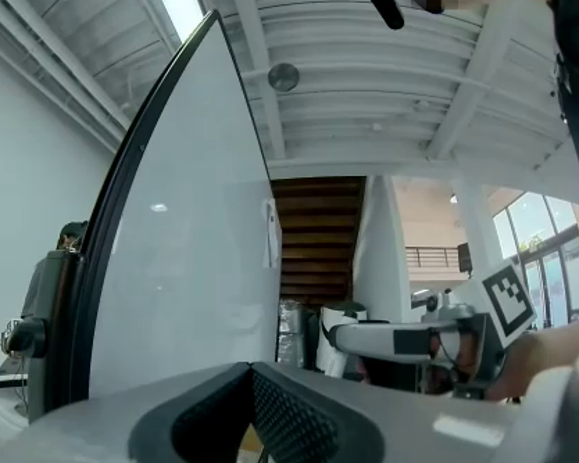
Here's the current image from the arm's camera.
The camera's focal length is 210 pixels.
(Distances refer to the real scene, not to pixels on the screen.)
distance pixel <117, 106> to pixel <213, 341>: 2094 mm
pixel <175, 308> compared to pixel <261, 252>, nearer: Pixel <175, 308>
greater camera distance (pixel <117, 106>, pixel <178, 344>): Pixel <117, 106>
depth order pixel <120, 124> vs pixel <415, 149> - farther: Pixel <415, 149>
